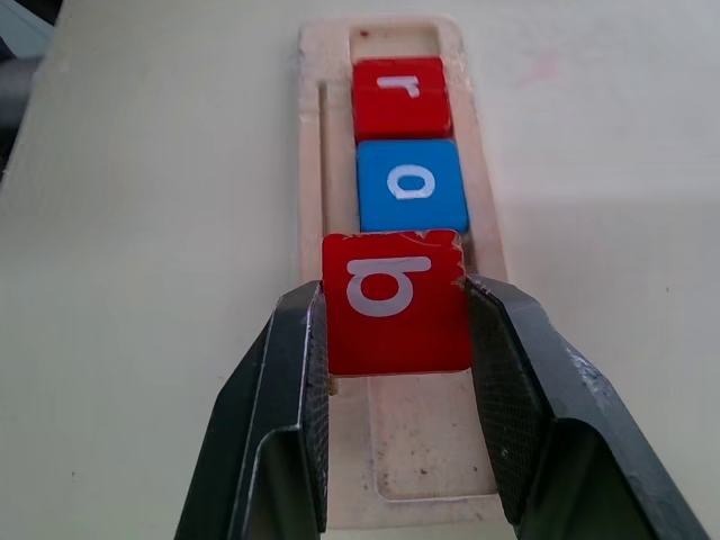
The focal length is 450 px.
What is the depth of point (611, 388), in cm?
6.1
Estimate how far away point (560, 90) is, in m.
0.16
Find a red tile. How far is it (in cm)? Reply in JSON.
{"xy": [390, 284], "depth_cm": 10.0}
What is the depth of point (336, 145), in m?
0.15
